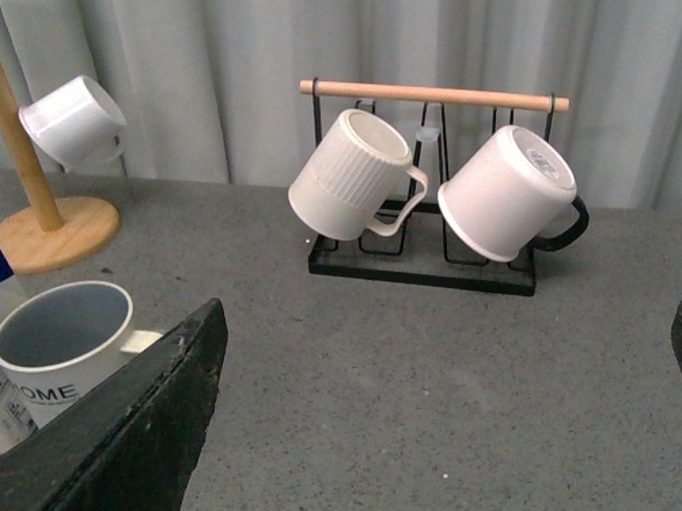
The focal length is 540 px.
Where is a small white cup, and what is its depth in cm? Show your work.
Pixel: (75, 124)
Opposite edges: (41, 147), (116, 106)
Size in the image = √((116 - 41)² + (147 - 106)²) = 85 px
True size ≈ 8.0 cm
Distance = focal length · true size / size in the image = 540 · 8.0 / 85 = 50.8 cm
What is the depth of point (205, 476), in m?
0.362
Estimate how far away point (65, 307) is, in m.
0.379
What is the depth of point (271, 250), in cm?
58.3
